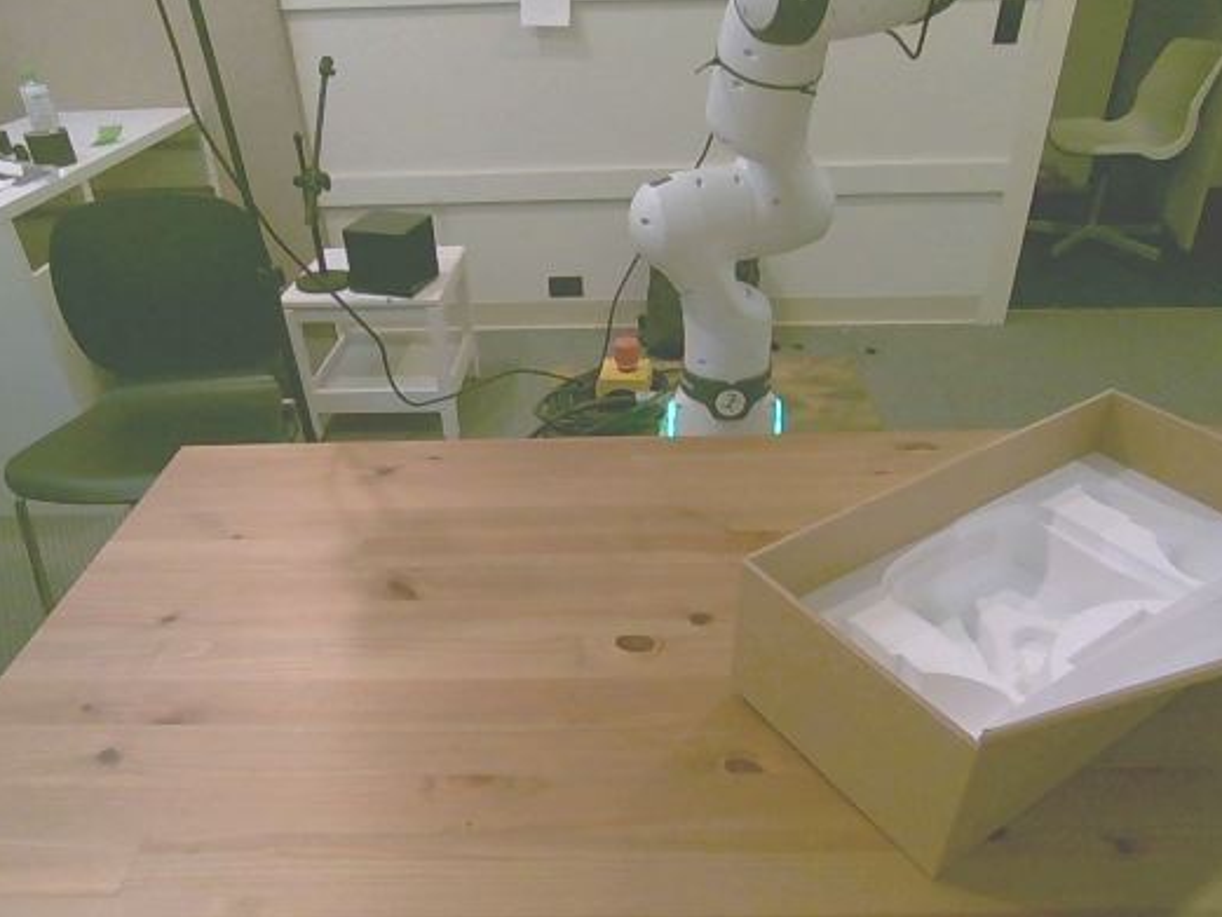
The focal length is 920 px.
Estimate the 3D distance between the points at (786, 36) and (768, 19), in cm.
2.1
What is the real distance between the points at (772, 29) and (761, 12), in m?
0.016
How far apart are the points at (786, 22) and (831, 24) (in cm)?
4.2
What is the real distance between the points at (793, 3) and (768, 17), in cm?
2.8
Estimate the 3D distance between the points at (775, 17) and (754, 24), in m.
0.033
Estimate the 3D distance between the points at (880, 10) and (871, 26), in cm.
2.0
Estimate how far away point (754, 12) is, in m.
0.775
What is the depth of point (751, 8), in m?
0.774
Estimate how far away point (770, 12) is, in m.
0.760
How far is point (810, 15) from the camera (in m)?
0.751
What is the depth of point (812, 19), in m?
0.755
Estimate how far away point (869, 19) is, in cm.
77.9
